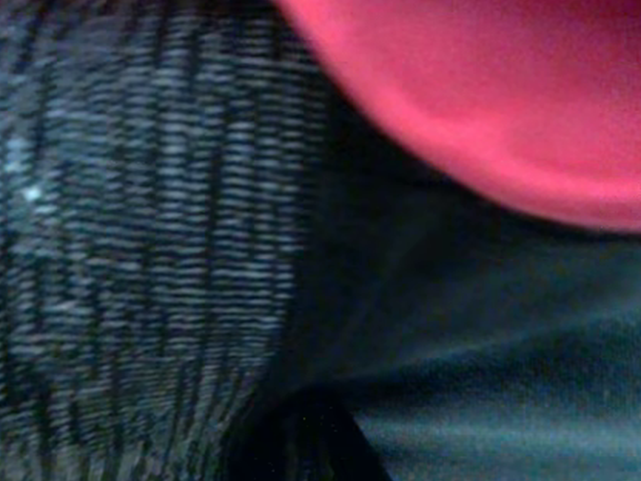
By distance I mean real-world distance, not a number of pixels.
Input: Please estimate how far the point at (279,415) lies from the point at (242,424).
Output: 0.006m.
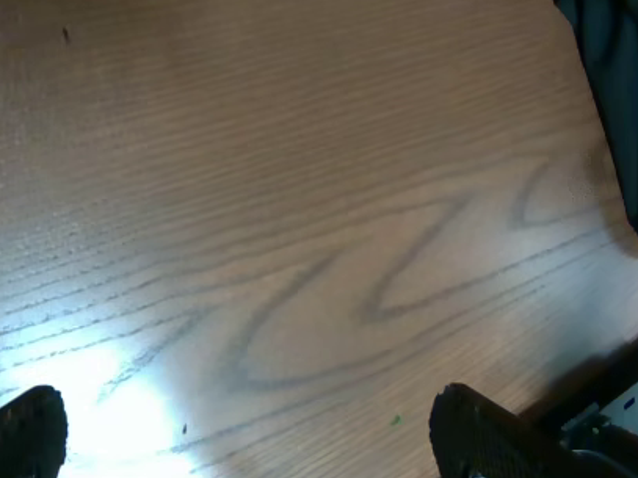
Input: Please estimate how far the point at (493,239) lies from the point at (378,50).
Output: 0.160m.
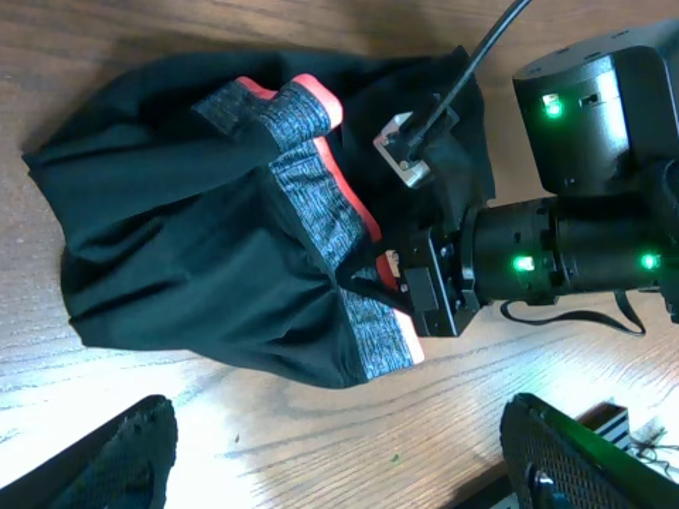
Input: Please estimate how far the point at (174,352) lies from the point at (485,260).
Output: 0.204m.
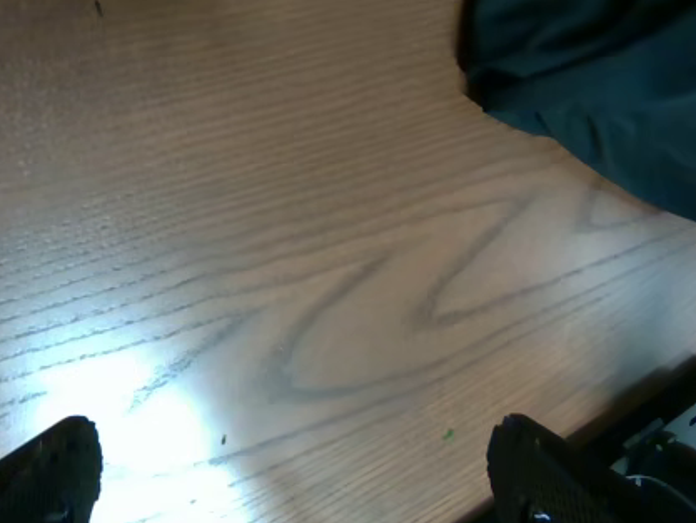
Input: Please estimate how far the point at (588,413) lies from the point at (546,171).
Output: 0.195m.
